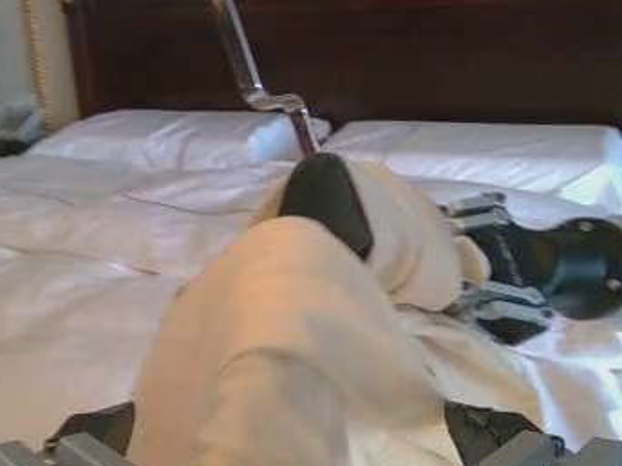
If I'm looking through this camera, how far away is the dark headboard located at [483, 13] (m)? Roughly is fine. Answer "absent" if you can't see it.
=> 1.9 m
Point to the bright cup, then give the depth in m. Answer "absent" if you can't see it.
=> absent
